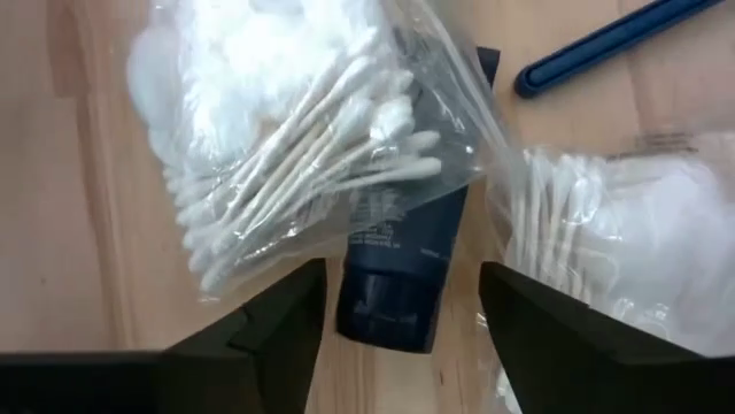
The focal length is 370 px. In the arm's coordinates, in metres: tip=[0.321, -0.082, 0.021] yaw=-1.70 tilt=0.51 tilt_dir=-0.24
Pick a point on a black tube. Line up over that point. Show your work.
Black tube: pixel (396, 271)
Going straight down, the gripper lands at: (405, 275)
Gap right in the picture ≈ -0.004 m
Gap up in the picture ≈ 0.001 m
Picture right, in the arm's axes = (cos(yaw), sin(yaw)) = (cos(-1.70), sin(-1.70)) = (-0.129, -0.992)
Picture up, in the arm's axes = (-sin(yaw), cos(yaw)) = (0.992, -0.129)
Move = gap right × picture right + gap up × picture up = -0.004 × (-0.129, -0.992) + 0.001 × (0.992, -0.129) = (0.002, 0.004) m
Goal = tip + move = (0.321, -0.082) + (0.002, 0.004) = (0.323, -0.078) m
Length of the move = √(0.002² + 0.004²) = 0.004 m
Lined up before the move (within 0.02 m)? 0.004 < 0.02, so yes
